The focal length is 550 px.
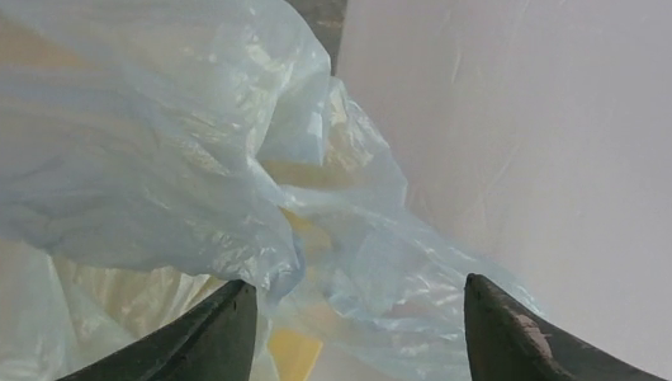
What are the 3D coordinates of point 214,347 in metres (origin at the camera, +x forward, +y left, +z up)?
(0.105, 0.023, -0.030)

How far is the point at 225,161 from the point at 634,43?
655mm

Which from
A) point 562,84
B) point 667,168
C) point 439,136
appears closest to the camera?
point 667,168

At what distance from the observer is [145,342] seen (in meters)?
0.099

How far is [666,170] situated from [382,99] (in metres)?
0.388

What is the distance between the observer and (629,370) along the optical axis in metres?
0.080

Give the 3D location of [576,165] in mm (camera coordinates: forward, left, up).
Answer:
(695, -312, 32)

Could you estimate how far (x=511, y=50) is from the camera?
28.71 inches

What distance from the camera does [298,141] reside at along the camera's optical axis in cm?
22.2

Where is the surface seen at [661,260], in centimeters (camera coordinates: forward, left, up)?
(65.2, -40.4, -8.7)

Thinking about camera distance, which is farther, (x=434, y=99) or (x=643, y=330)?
(x=434, y=99)

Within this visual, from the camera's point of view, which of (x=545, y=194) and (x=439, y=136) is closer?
(x=545, y=194)

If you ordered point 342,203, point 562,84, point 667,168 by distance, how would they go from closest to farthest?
1. point 342,203
2. point 667,168
3. point 562,84

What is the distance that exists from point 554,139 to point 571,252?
150mm

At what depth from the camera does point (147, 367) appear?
8.5 cm

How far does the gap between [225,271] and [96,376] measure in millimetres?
101

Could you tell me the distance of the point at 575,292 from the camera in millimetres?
697

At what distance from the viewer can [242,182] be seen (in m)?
0.181

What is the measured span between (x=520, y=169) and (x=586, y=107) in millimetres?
113

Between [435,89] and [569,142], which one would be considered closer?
[569,142]

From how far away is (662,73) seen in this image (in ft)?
2.136

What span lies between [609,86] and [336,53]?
37.0 centimetres

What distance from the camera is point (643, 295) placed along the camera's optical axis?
661 millimetres
